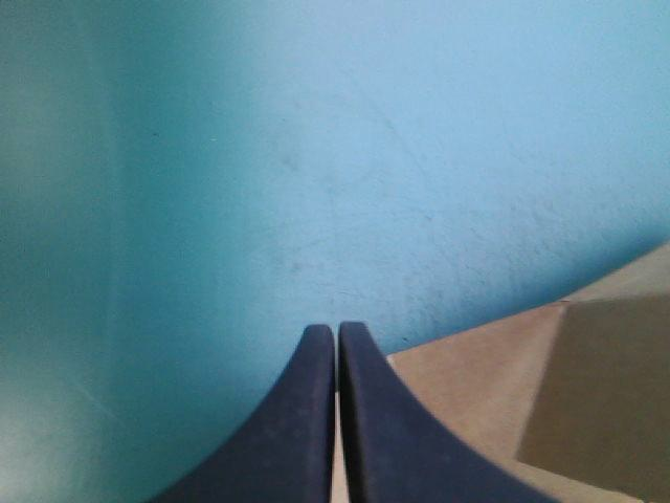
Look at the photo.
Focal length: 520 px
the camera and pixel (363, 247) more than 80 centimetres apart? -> No.
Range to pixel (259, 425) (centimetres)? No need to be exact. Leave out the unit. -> 8
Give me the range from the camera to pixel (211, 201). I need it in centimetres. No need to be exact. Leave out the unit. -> 38
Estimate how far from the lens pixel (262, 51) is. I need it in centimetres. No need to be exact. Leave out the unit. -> 42
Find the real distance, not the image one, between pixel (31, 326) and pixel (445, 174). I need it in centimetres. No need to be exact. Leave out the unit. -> 31
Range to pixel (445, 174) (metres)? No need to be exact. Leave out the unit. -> 0.41
